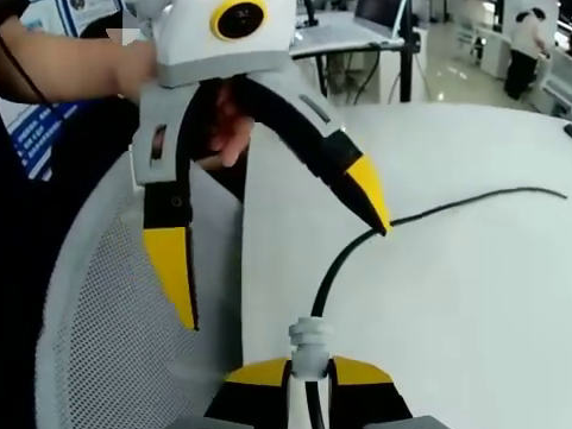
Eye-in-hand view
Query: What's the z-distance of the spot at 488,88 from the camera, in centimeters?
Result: 210.6 centimeters.
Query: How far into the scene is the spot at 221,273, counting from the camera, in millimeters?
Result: 293 millimeters.
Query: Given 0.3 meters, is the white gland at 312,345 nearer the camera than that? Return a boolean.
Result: True
